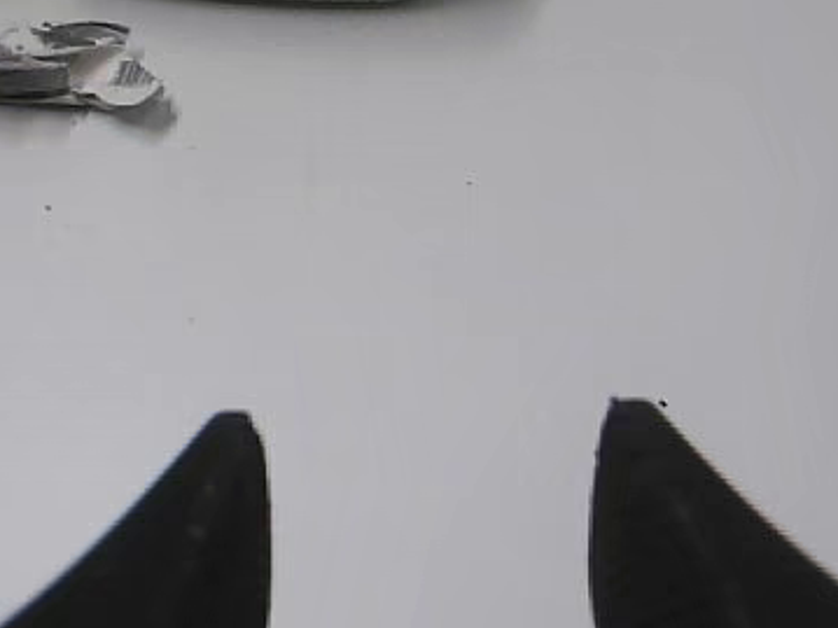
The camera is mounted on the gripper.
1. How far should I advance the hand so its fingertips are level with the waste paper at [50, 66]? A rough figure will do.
34 cm.
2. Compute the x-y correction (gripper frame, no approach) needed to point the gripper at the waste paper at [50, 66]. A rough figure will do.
14 cm left, 5 cm down.
